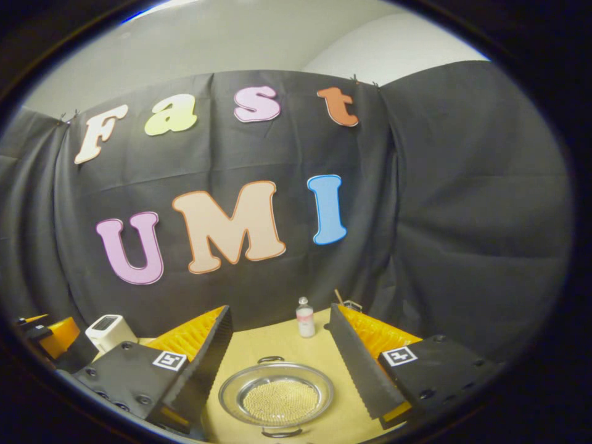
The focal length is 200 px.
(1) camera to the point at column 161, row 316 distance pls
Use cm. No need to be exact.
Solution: 56
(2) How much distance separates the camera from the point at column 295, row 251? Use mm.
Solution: 786
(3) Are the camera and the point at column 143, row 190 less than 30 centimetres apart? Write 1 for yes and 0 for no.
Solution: 0
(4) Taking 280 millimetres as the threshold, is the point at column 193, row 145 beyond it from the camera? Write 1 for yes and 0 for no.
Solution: 1
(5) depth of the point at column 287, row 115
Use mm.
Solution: 774
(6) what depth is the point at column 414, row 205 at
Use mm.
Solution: 833
